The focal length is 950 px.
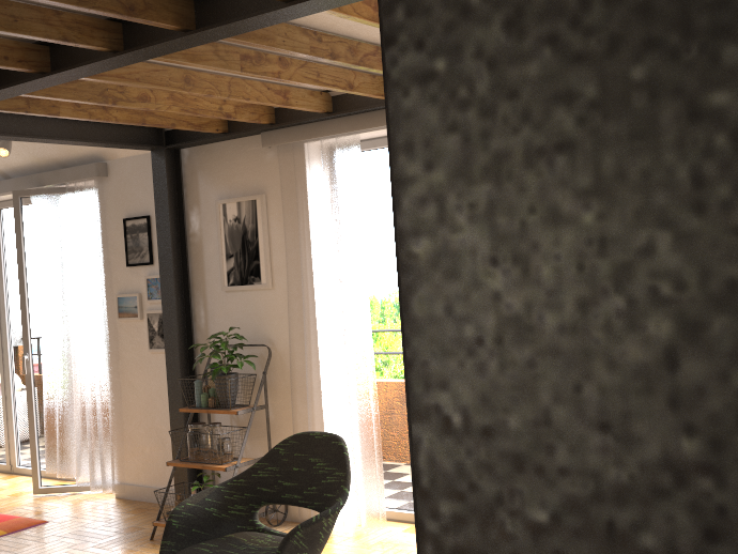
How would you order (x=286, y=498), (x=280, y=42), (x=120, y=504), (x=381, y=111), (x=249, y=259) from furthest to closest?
(x=120, y=504) → (x=249, y=259) → (x=381, y=111) → (x=286, y=498) → (x=280, y=42)

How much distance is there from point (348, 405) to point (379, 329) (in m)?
0.50

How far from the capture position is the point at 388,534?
5.34m

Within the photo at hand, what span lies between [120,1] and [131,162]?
353 cm

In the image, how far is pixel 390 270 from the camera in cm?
553

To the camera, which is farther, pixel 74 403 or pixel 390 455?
pixel 74 403

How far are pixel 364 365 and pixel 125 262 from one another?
2.15 meters

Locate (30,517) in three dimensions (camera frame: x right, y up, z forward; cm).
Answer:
(-226, -160, 637)

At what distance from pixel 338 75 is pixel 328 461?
189 cm

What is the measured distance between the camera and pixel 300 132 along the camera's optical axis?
5469mm

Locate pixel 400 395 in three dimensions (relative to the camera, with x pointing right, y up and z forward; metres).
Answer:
(0.18, -0.69, 5.54)

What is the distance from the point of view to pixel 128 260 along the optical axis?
6.54m

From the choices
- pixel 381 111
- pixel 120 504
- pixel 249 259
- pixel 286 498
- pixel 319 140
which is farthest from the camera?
pixel 120 504

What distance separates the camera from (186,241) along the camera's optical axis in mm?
6153

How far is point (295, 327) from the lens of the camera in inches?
221

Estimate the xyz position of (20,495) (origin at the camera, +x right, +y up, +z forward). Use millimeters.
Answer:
(-2569, -1613, 7056)

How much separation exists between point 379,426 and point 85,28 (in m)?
2.77

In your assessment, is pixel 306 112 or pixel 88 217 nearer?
pixel 306 112

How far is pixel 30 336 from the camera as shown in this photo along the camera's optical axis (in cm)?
699

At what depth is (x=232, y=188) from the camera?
594 cm

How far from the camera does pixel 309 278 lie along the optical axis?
5555 millimetres

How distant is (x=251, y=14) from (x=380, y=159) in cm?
249
